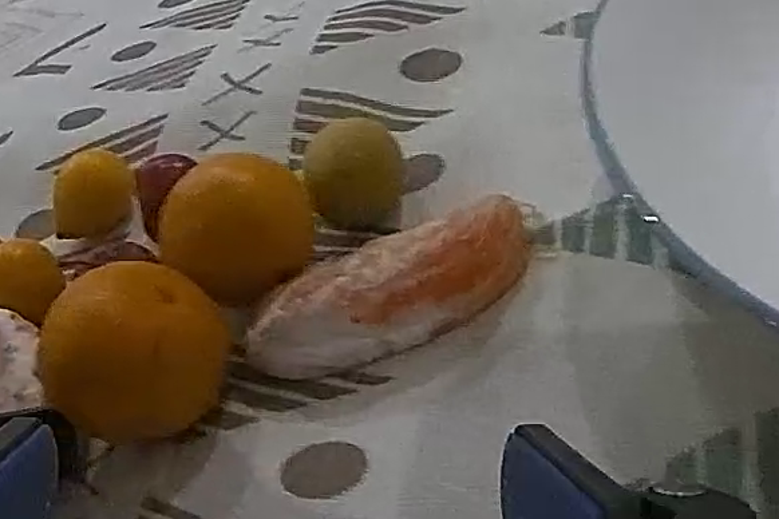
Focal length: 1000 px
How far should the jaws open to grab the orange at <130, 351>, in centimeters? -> 4.2 cm
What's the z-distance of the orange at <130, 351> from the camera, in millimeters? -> 206 mm
